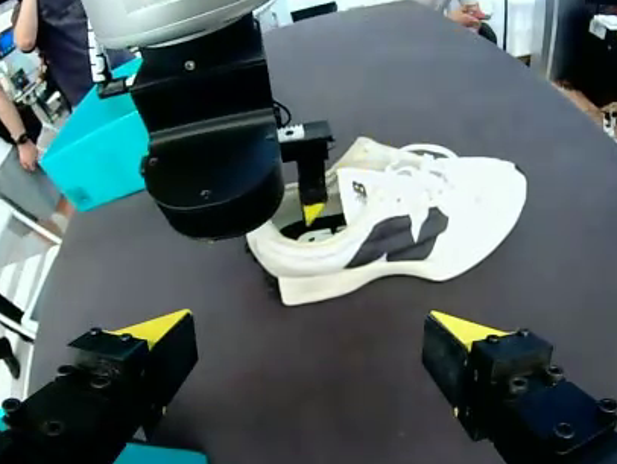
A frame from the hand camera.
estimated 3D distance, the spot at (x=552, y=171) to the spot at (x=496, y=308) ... 216 millimetres
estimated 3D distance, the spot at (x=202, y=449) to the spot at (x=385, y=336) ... 207 millimetres
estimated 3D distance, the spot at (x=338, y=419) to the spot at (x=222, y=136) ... 241 millimetres
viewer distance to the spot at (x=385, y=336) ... 281 millimetres
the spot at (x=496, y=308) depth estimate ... 265 millimetres
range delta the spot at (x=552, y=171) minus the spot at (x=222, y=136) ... 182 millimetres
